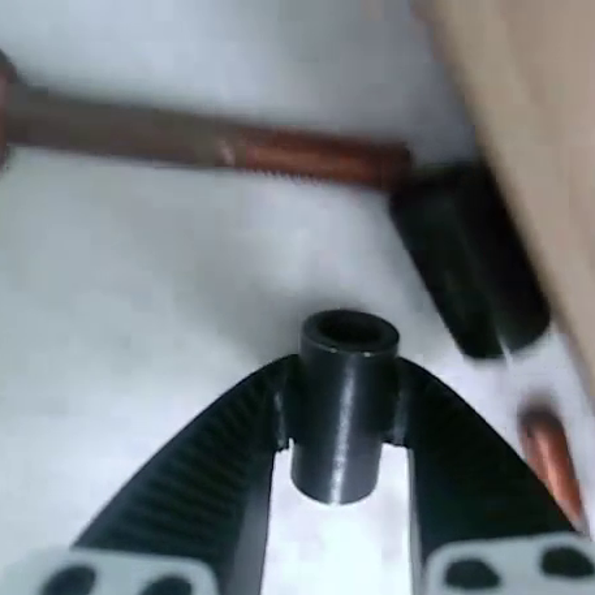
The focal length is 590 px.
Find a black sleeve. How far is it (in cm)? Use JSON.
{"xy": [337, 456], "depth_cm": 12.1}
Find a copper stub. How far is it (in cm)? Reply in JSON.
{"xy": [550, 456], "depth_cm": 14.4}
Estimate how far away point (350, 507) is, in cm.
15.1
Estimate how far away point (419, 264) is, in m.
0.119
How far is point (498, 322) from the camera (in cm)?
12.0
